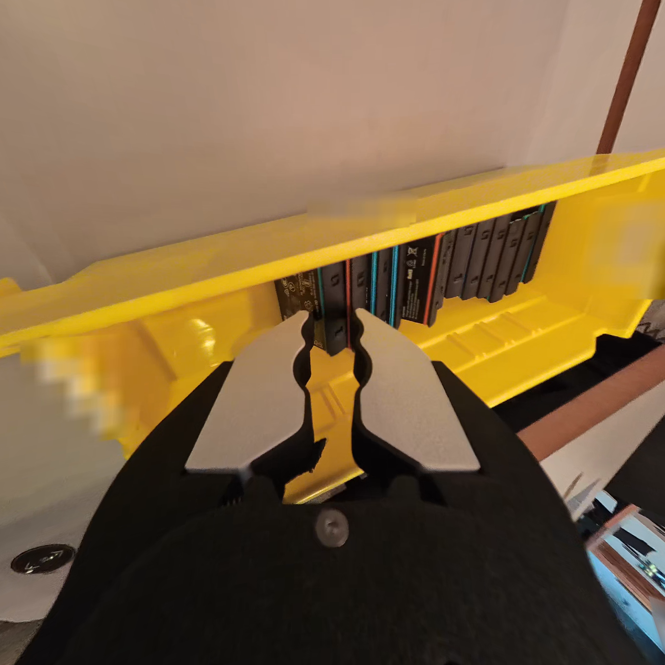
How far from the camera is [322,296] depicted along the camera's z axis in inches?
5.33

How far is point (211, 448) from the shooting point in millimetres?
67

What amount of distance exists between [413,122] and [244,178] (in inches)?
4.06

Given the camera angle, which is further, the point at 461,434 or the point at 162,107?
the point at 162,107

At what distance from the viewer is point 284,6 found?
0.117 meters

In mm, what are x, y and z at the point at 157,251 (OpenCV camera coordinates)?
(-81, -37, 129)

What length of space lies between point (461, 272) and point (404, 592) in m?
0.167

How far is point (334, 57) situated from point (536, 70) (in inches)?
5.37

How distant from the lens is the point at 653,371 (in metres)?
0.317

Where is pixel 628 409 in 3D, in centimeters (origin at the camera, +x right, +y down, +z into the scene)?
(32.8, 8.6, 30.9)

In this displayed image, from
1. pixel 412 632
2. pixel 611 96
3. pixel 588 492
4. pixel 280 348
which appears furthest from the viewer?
pixel 588 492

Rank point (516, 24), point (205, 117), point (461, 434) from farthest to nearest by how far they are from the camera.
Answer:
point (516, 24) > point (205, 117) > point (461, 434)

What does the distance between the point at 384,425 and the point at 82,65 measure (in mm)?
167

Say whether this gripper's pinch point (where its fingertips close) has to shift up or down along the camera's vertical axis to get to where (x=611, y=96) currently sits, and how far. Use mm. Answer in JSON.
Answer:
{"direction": "up", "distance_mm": 165}

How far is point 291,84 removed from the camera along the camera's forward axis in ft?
0.430

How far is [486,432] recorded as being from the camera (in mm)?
71

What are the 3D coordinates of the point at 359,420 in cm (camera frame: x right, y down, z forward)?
(0.7, 2.3, 7.4)

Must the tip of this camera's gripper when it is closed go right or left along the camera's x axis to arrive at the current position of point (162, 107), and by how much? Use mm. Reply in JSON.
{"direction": "left", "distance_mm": 72}

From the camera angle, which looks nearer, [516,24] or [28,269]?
[28,269]

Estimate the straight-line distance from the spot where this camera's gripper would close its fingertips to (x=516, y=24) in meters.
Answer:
0.193

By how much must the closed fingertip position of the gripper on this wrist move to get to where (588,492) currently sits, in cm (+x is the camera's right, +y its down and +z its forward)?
(45.9, 29.5, 35.7)

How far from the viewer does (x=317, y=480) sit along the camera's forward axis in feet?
0.411

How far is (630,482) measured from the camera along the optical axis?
81.3 centimetres

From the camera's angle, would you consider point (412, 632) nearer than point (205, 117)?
Yes

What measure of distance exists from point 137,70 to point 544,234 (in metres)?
0.238

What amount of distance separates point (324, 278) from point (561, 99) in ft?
0.714

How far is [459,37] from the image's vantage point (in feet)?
0.486
